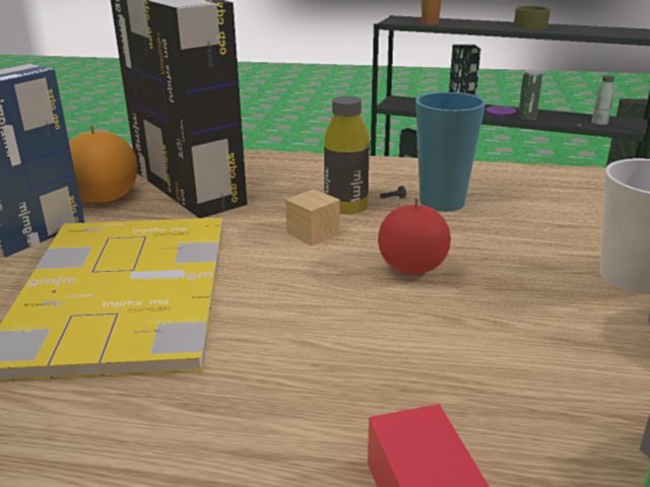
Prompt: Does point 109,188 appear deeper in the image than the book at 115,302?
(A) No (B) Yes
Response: (B)

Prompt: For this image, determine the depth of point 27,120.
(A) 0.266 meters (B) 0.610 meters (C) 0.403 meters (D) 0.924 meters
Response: (B)

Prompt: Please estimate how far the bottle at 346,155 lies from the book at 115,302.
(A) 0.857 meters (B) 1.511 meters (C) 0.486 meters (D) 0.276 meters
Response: (D)

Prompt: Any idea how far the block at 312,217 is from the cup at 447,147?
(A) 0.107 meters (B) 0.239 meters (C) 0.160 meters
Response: (C)

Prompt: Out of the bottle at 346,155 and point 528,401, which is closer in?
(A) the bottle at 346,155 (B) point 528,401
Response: (B)

